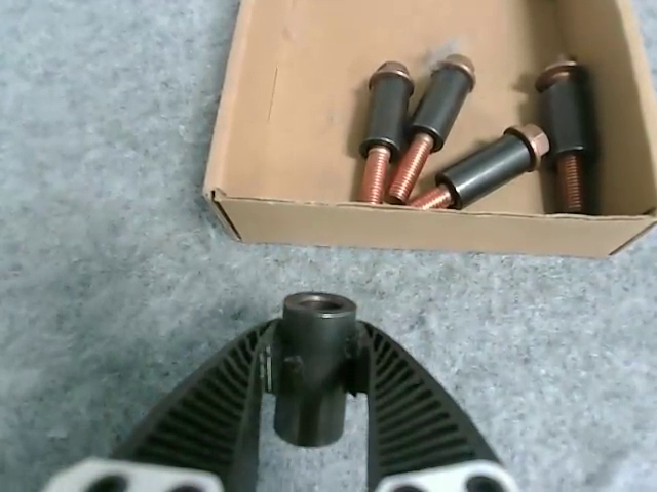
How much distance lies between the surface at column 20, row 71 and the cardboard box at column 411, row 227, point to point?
That's roughly 23.5 cm.
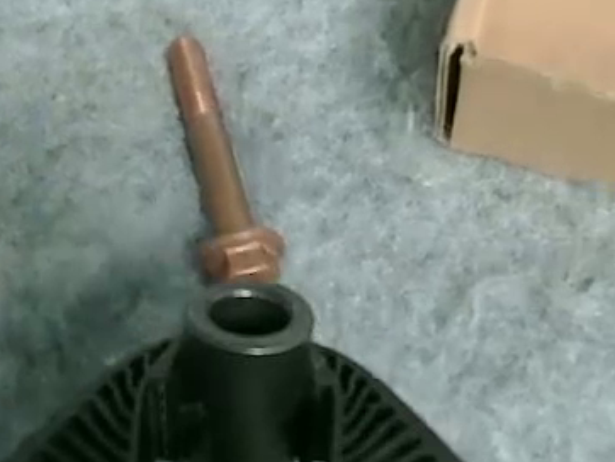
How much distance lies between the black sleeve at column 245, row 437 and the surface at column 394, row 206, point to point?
That's roughly 8.5 cm.
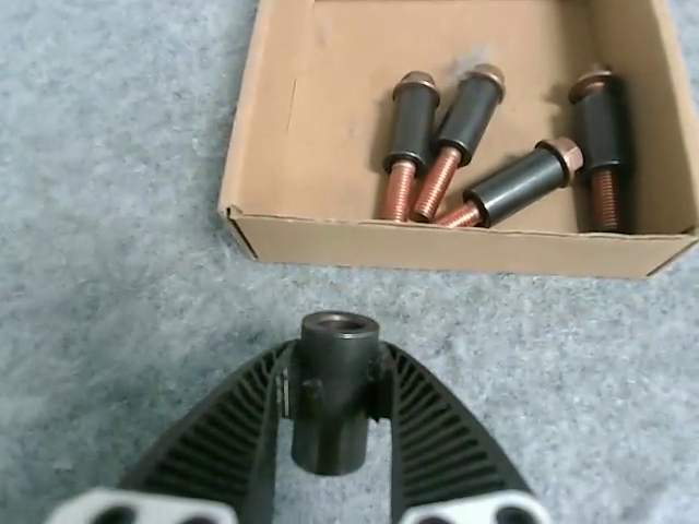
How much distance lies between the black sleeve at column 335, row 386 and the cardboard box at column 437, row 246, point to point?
That's roughly 6.9 cm.
